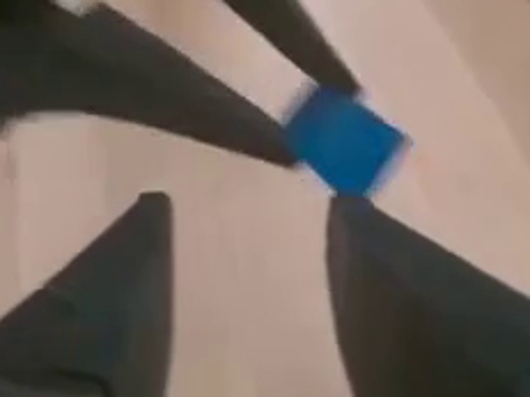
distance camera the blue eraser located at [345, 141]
177 mm
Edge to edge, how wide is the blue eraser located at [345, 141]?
27 mm
